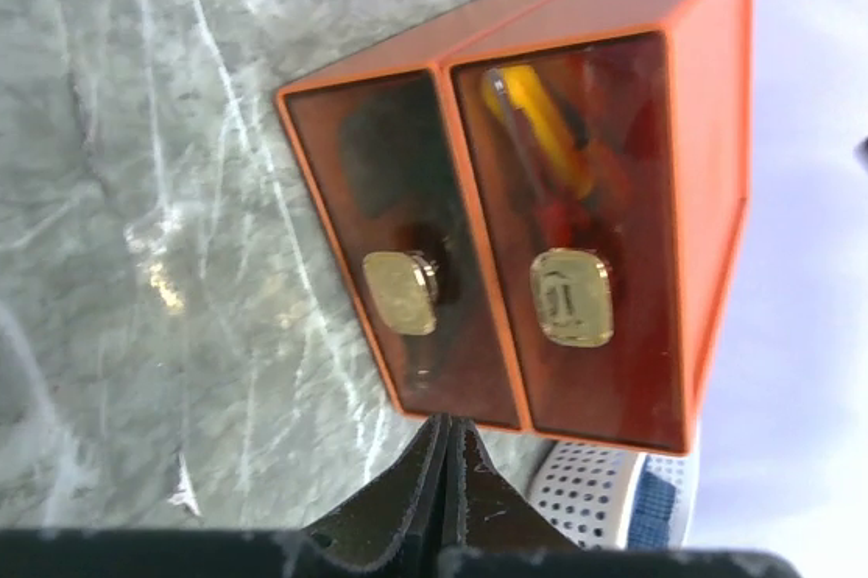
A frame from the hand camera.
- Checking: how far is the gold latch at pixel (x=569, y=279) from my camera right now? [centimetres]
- about 20.8 cm
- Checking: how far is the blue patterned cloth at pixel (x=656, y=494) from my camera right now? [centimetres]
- about 70.8 cm
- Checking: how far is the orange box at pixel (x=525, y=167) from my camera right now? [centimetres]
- about 20.6 cm
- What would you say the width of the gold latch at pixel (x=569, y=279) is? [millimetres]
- about 27 mm
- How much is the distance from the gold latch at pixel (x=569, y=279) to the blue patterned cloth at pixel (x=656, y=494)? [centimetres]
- about 56.2 cm
